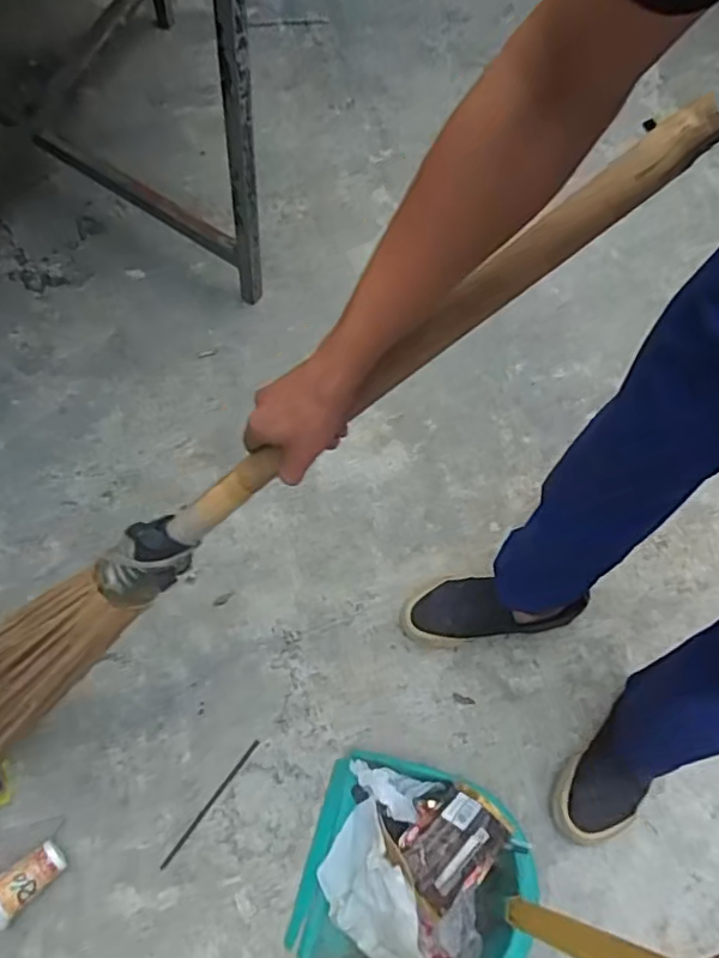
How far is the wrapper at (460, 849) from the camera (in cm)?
84.8
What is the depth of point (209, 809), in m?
0.91
